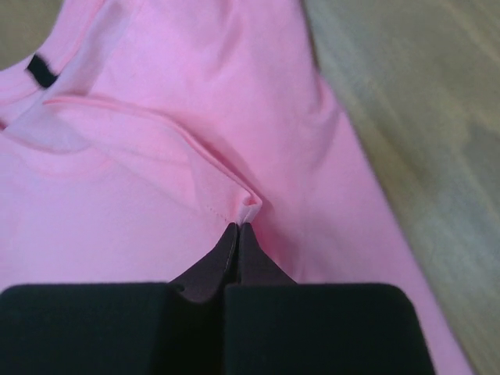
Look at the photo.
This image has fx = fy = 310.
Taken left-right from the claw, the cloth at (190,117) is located 2.9cm to the left.
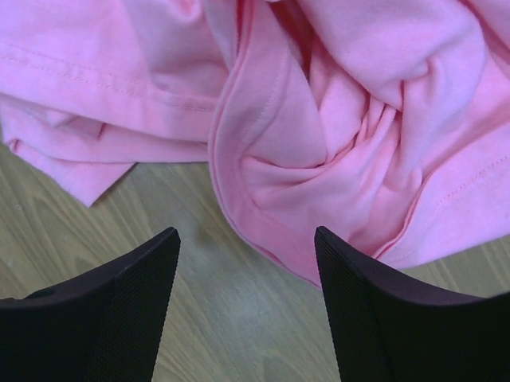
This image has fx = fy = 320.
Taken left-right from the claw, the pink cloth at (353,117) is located 5.4cm to the right.
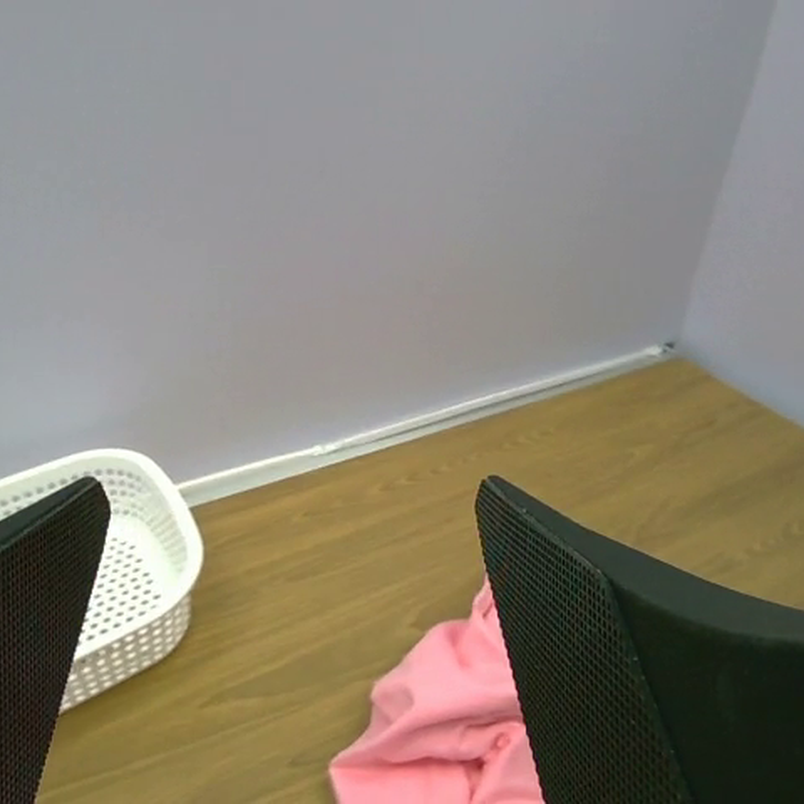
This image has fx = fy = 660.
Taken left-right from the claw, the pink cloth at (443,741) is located 9.1cm to the right.
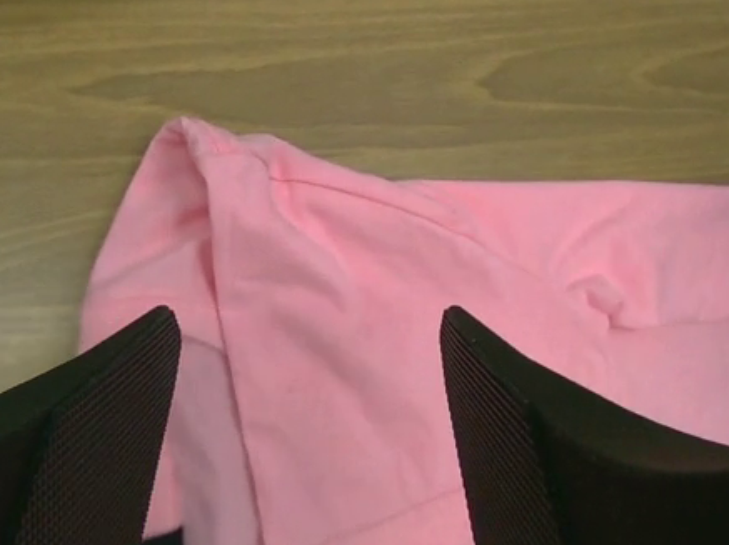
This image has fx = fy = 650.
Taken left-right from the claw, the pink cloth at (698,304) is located 20.4cm to the right.
